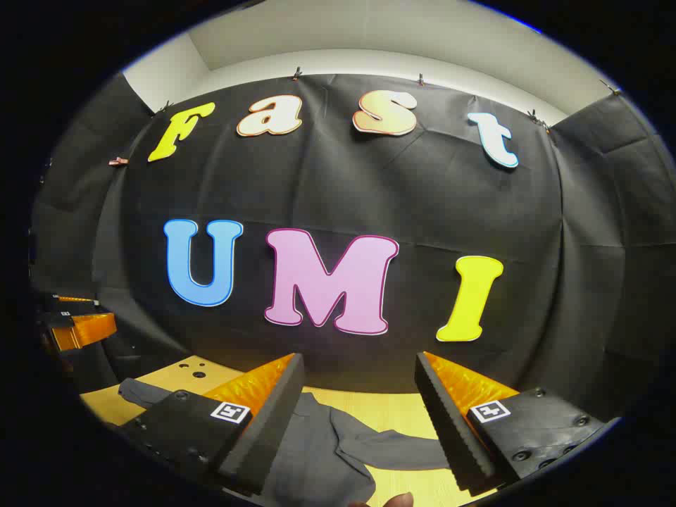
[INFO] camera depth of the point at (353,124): 23.8 inches
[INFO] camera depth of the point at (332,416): 19.6 inches
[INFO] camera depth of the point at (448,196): 22.4 inches
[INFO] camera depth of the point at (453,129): 22.6 inches
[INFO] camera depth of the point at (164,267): 23.8 inches
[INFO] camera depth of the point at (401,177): 22.9 inches
